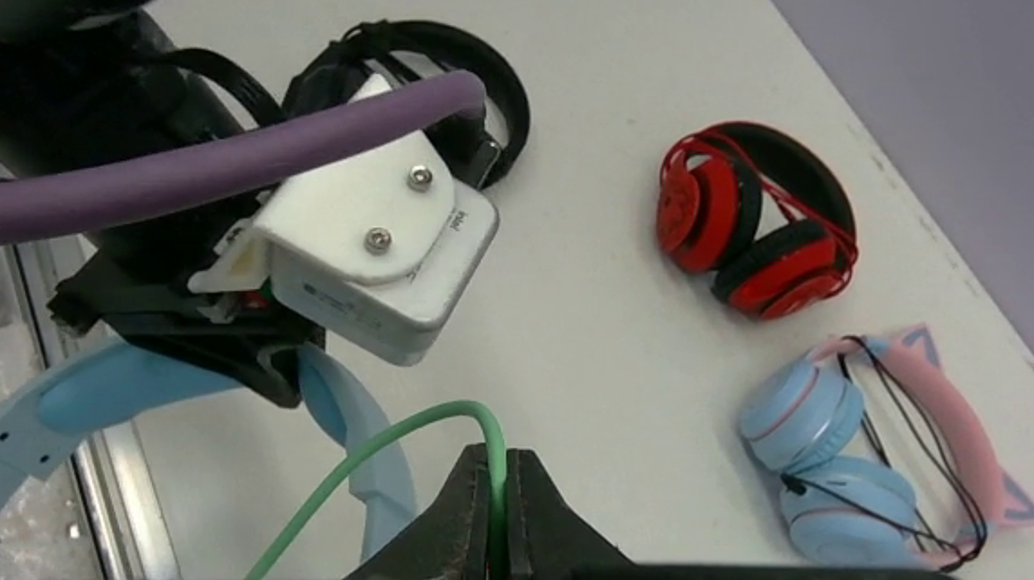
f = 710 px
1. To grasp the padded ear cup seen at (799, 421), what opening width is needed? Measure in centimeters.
Roughly 7.8 centimeters.
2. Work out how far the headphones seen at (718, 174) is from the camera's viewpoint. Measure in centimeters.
Roughly 52.0 centimeters.
